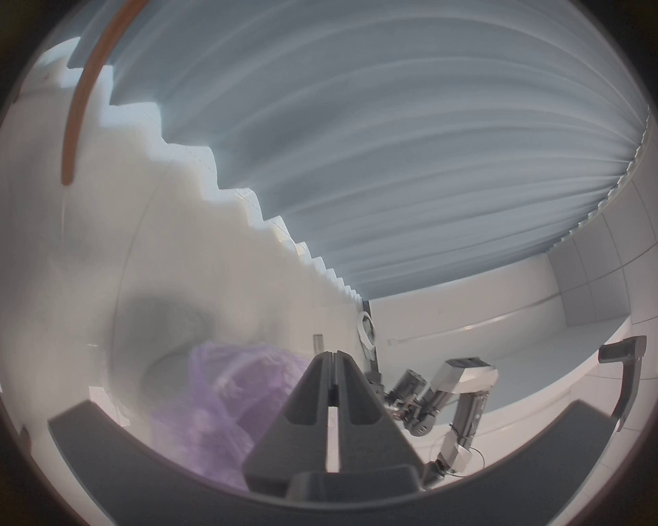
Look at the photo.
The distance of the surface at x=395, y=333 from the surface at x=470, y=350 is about 980 mm.
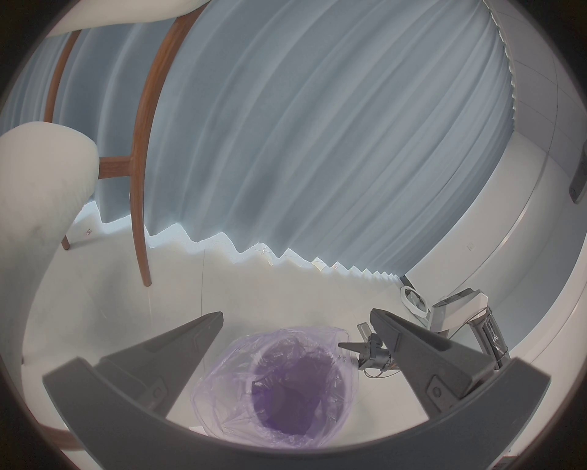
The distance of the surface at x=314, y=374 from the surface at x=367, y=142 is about 733 mm.
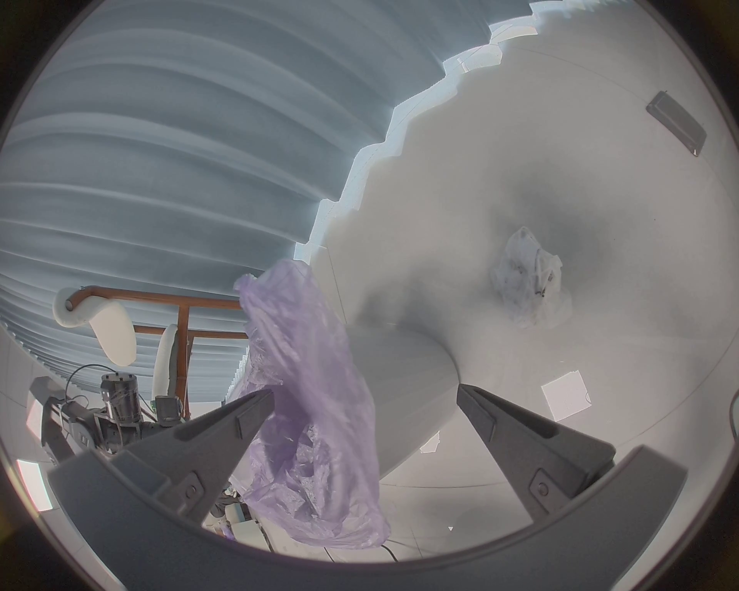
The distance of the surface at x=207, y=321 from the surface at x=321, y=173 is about 865 mm.
